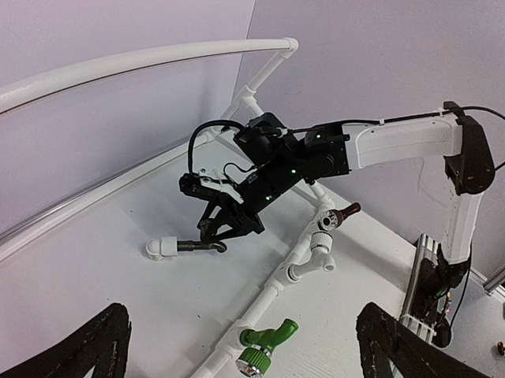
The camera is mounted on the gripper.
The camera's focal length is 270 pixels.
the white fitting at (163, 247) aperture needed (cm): 4
